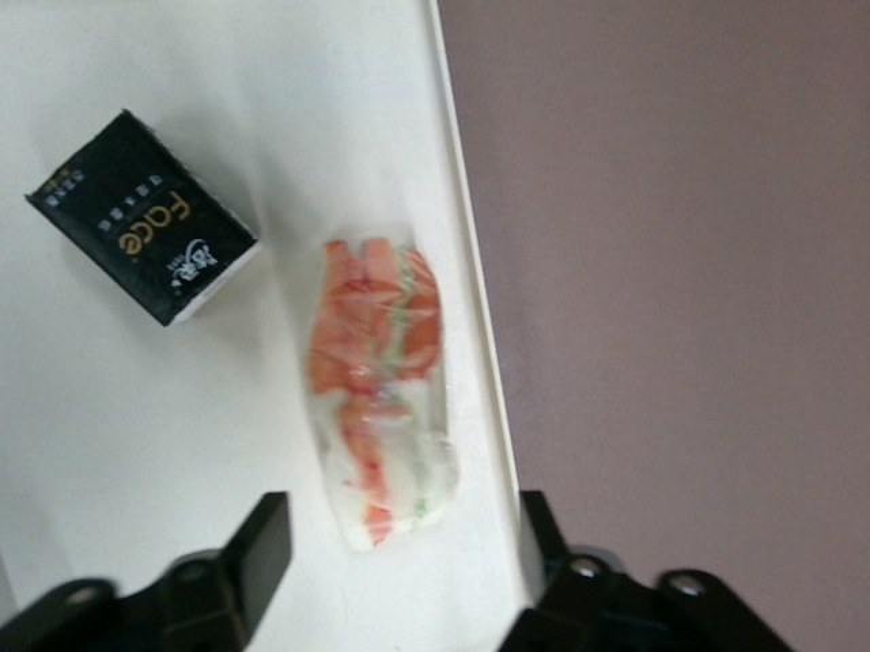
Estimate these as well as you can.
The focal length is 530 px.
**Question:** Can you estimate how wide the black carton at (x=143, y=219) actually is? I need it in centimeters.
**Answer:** 5.2 centimeters wide.

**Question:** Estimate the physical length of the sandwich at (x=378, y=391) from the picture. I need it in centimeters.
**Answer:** around 14.3 centimeters

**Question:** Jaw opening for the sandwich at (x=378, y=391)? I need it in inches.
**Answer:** Maybe 2.4 inches.

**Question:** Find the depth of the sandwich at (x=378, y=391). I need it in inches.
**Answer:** Somewhere near 9.0 inches.

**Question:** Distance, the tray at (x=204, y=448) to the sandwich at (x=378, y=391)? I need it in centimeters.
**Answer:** Roughly 9.5 centimeters in a straight line.

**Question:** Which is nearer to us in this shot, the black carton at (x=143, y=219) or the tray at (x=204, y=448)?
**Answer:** It looks like the black carton is nearer.

